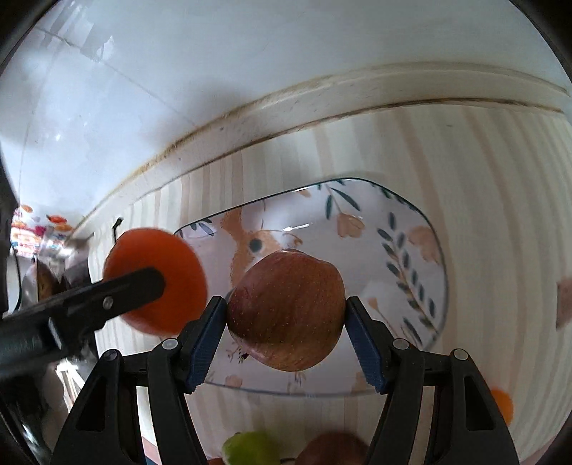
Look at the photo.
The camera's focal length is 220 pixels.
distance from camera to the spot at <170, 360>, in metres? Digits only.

0.065

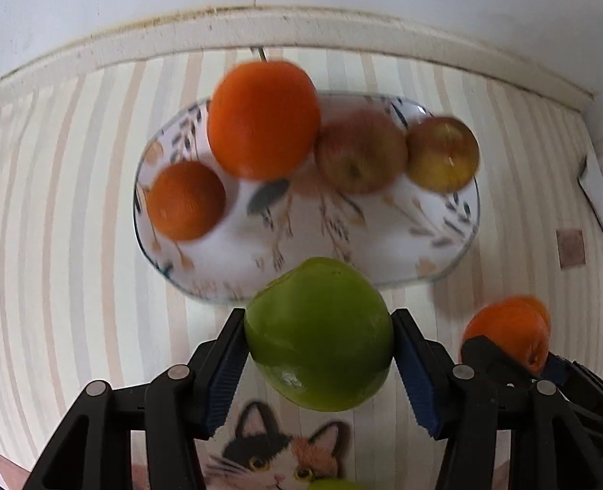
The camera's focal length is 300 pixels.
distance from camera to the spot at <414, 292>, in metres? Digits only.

0.235

